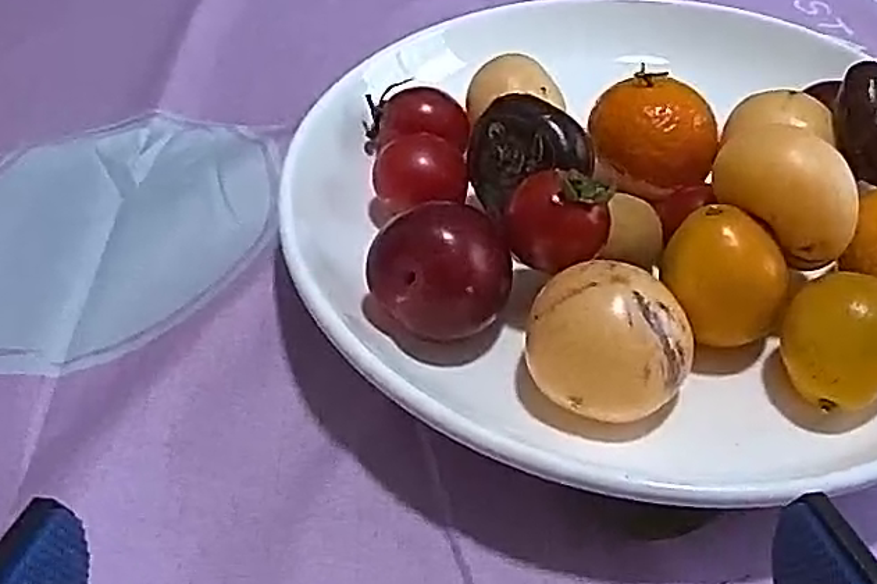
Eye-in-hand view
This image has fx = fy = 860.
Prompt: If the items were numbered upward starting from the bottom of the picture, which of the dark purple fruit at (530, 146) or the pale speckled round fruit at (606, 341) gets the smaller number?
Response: the pale speckled round fruit

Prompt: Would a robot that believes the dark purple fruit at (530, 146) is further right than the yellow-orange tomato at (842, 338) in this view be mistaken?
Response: yes

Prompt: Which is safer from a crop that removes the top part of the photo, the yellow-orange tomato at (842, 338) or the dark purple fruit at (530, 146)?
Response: the yellow-orange tomato

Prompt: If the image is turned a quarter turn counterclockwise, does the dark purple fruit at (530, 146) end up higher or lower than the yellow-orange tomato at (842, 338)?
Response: lower

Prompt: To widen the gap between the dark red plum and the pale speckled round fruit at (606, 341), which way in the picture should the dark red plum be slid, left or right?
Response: left

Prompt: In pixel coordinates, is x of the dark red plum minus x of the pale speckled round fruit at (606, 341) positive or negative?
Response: negative

